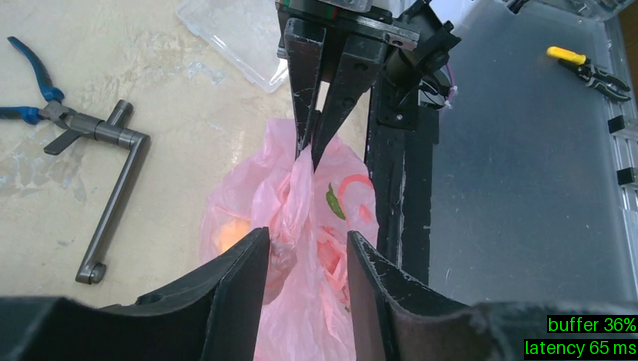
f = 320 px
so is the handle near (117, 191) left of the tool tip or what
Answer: Yes.
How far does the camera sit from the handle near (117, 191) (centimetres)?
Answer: About 39.4 cm.
